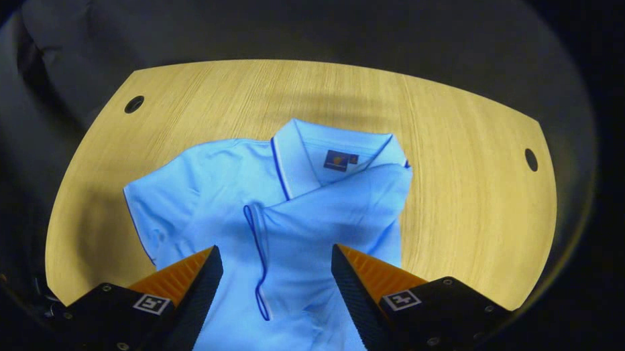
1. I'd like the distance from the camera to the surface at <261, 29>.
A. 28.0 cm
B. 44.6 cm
A
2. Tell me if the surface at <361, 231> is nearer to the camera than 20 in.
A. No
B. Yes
B
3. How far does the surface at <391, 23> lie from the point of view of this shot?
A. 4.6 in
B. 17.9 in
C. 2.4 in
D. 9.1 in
D
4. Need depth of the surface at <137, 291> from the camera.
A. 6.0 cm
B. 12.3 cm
A
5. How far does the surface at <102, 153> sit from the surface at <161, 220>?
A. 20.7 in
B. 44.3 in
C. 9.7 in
C
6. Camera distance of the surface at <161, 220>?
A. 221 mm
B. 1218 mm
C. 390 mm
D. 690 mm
A
